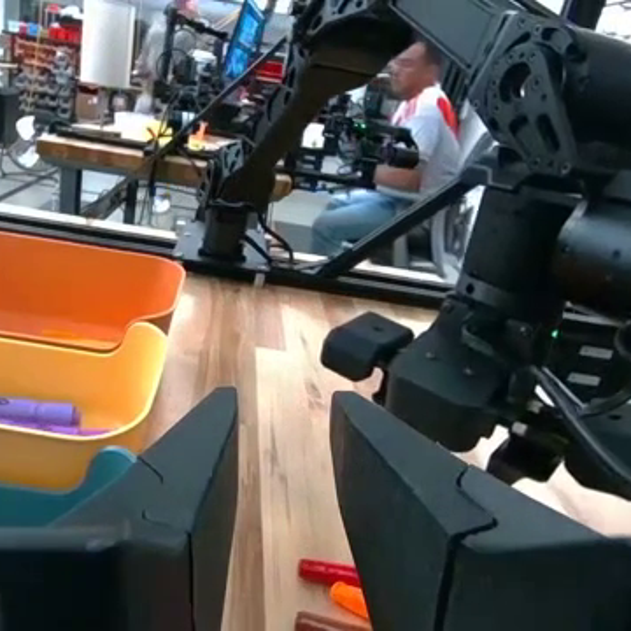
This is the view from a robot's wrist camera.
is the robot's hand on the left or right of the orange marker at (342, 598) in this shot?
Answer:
Left.
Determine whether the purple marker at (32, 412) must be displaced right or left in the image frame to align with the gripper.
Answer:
Right.
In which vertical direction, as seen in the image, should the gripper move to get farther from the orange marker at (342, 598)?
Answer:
Up.
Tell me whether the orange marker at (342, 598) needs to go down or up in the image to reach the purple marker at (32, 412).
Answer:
Up.
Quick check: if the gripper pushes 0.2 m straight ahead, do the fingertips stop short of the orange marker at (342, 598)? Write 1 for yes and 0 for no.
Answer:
0
